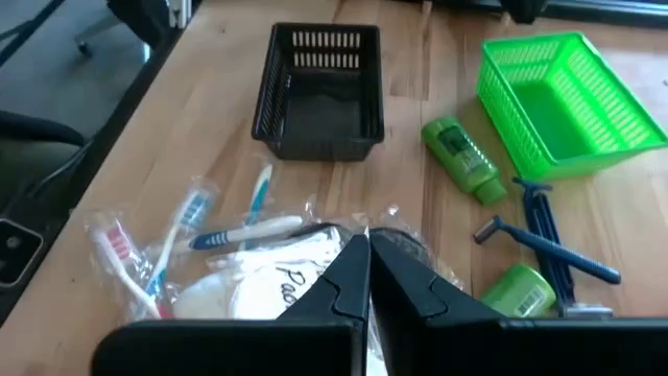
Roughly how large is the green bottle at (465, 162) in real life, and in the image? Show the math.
Actual span ≈ 9.4 cm
Endpoints: (431, 121), (496, 199)
Apparent span = √((496 - 431)² + (199 - 121)²) = 102 px
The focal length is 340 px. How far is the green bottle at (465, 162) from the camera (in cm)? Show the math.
Distance = focal length × actual span / apparent span = 340 × 9.4 / 102 = 31.3 cm
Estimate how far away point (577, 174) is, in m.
0.32
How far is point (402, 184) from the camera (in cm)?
31.9
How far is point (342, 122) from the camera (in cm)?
35.3
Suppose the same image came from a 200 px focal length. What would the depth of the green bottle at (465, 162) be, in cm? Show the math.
Distance = focal length × actual span / apparent span = 200 × 9.4 / 102 = 18.4 cm
